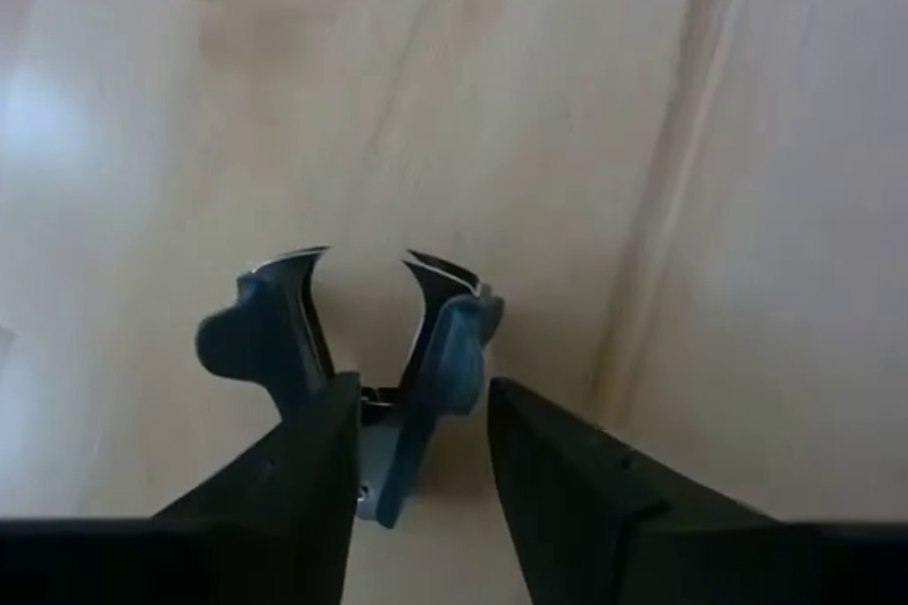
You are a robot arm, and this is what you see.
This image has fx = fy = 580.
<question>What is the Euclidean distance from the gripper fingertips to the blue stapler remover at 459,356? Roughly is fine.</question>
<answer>1 centimetre</answer>
